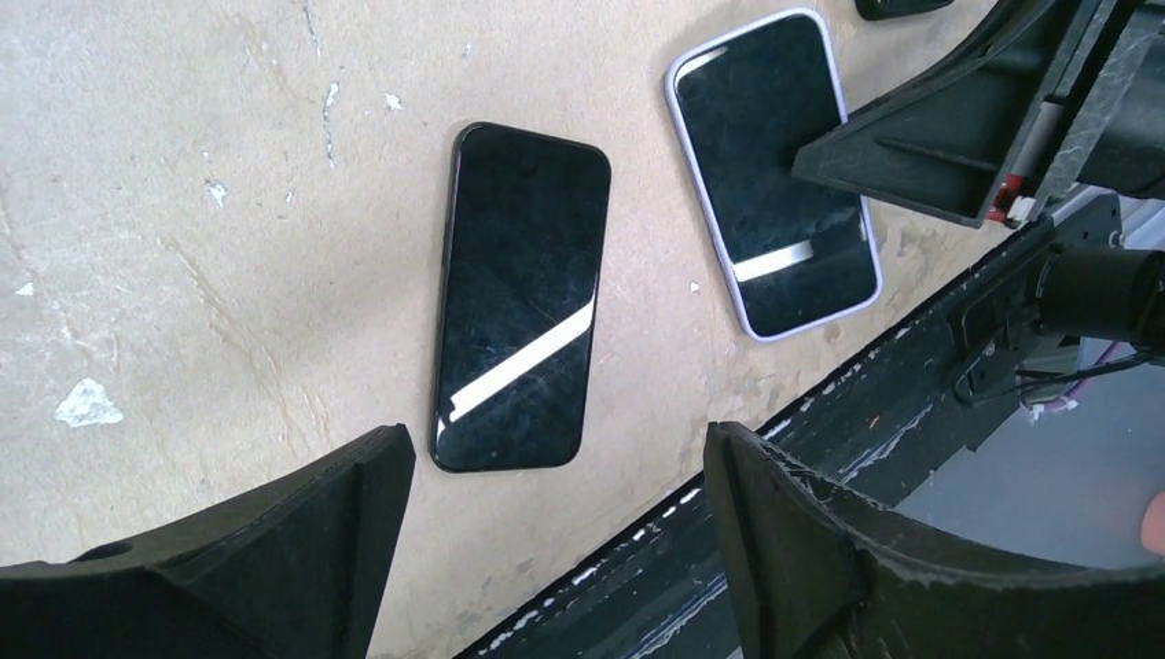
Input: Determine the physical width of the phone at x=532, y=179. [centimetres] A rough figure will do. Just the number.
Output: 7
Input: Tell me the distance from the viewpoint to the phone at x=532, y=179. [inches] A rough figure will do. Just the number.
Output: 10
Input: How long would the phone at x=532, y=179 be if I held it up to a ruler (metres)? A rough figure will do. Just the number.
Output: 0.14
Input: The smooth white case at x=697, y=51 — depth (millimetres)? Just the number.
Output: 270
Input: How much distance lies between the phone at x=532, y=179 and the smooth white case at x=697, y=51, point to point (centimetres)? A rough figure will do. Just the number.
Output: 10
